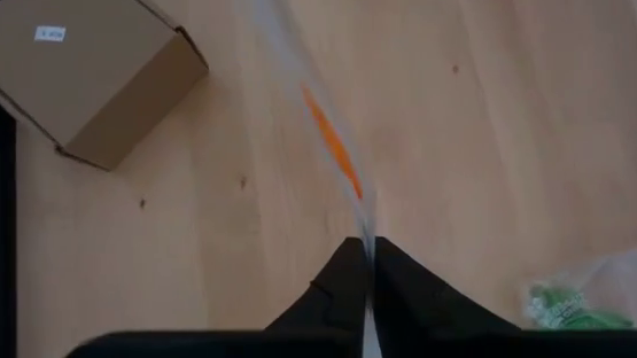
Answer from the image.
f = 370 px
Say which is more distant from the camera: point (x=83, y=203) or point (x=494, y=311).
point (x=83, y=203)
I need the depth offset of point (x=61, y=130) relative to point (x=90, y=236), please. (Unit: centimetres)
about -3.8 centimetres
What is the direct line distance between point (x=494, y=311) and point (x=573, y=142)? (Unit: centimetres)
about 13.0 centimetres
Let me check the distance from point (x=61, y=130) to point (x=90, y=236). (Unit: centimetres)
about 7.8 centimetres
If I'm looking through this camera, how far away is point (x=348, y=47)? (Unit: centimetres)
about 27.5 centimetres
